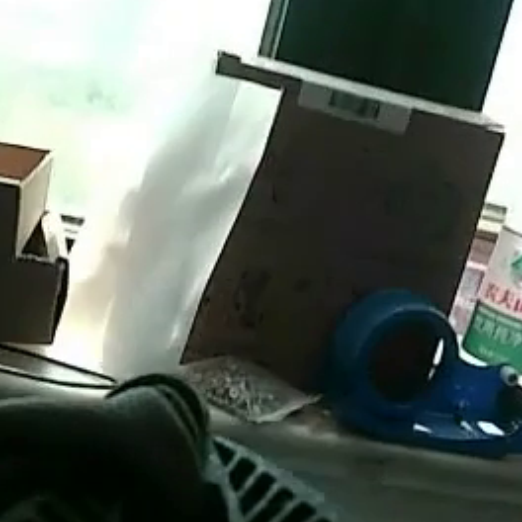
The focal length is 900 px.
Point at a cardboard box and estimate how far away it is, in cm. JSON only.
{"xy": [362, 202], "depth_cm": 60.2}
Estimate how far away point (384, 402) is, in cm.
59.8
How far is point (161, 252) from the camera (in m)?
0.593
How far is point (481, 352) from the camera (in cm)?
71.3
